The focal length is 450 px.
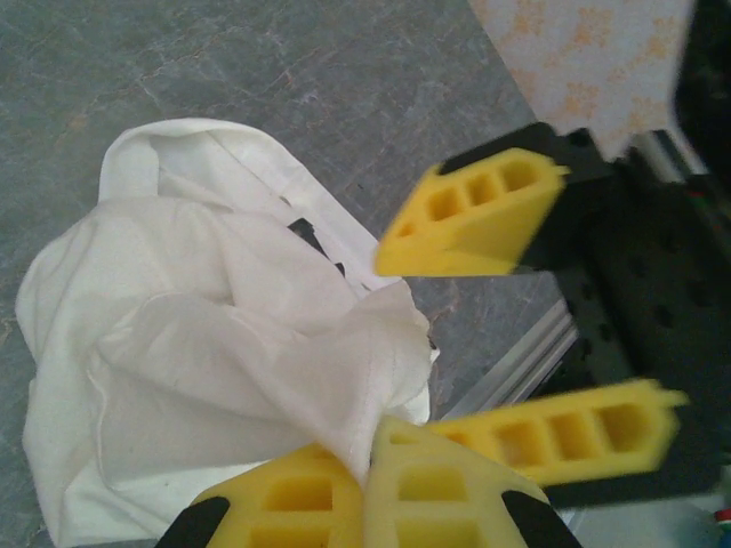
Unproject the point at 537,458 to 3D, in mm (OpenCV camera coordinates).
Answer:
(43, 45, 108)

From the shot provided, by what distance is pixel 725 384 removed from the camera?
0.331ft

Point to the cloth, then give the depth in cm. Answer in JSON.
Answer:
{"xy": [343, 377], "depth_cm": 8.7}

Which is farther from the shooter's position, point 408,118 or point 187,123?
point 408,118

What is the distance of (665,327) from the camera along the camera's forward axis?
0.413ft

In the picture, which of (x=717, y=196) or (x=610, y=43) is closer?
(x=717, y=196)

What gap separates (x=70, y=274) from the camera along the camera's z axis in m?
0.25

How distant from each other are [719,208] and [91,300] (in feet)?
0.91

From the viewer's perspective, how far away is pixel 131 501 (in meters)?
0.23

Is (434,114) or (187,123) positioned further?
(434,114)

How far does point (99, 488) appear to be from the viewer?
8.88 inches

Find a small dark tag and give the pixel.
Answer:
(304, 230)

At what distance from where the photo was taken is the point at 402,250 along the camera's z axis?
0.14m

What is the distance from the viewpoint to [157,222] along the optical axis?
27.1 cm

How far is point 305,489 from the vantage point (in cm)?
6.9

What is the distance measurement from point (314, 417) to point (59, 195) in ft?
1.03

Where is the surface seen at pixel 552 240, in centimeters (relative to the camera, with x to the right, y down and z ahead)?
(6.9, -1.3, 16.2)

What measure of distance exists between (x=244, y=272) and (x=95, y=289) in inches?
3.24

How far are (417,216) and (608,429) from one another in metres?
0.08
